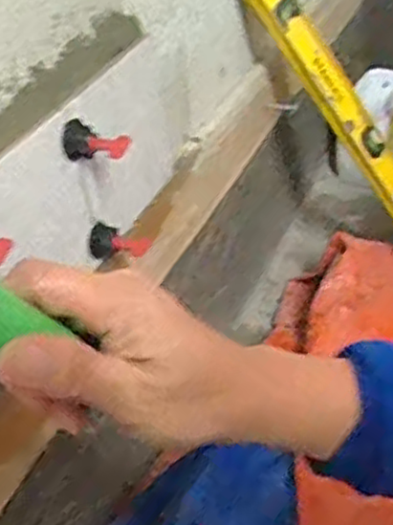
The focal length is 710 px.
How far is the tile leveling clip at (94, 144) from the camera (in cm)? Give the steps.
Endpoints: (62, 131), (126, 152)
Real size ~ 5.2 cm
Apparent size = sqrt((126 - 62)**2 + (152 - 131)**2) = 67 px
Distance = focal length * real size / apparent size = 710 * 5.2 / 67 = 55.1 cm
